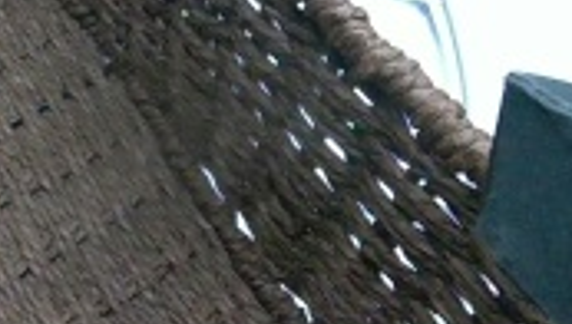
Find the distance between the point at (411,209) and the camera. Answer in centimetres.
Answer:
The z-distance from the camera to the point at (411,209) is 15.9 cm.
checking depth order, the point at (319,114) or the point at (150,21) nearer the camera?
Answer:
From the camera's viewpoint, the closer of the point at (319,114) and the point at (150,21) is the point at (319,114).
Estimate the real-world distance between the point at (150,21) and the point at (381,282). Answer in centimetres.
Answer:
In the real scene, the point at (150,21) and the point at (381,282) are separated by 10.9 cm, point to point.
